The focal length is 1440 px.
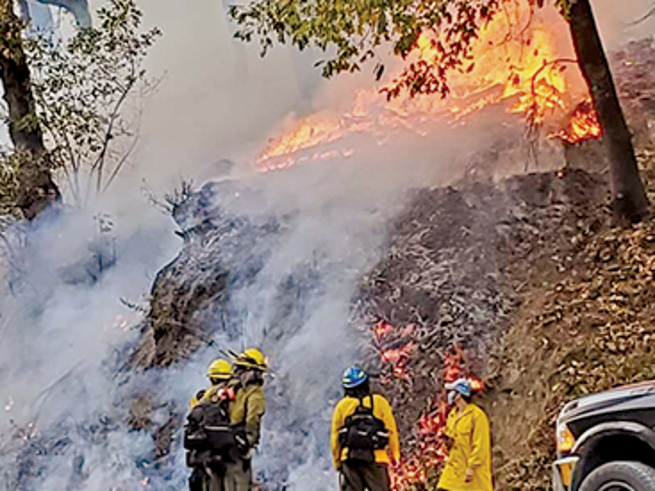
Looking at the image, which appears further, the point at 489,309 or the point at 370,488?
the point at 489,309

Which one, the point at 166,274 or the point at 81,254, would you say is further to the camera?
the point at 81,254

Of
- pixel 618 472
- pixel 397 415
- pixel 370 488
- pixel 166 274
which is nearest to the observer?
pixel 618 472

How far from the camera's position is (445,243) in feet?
66.0

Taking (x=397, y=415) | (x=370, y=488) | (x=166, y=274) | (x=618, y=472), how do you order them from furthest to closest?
(x=166, y=274)
(x=397, y=415)
(x=370, y=488)
(x=618, y=472)

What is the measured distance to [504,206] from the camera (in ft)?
67.3

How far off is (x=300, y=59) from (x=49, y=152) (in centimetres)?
524

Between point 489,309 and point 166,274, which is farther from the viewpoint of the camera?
point 166,274

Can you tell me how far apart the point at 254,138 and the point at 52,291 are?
4.79 metres

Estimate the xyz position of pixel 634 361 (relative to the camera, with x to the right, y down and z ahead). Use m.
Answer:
(3.42, 1.30, 16.54)

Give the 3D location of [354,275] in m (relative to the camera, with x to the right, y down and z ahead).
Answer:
(0.37, 0.43, 20.46)

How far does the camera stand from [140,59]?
96.0 ft

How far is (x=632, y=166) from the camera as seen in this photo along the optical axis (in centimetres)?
1951

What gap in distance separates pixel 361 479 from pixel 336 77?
1295cm

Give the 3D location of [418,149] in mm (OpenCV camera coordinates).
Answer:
(1405, -1498, 22617)

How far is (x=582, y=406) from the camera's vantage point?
12.9 metres

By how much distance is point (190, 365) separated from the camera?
2126 cm

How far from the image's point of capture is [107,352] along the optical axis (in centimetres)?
2348

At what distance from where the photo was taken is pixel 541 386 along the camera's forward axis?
1718 centimetres

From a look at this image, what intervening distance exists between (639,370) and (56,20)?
22912 millimetres

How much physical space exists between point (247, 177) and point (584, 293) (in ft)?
25.1

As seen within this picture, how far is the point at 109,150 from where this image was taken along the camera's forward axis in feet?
95.1

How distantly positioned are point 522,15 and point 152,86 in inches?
341
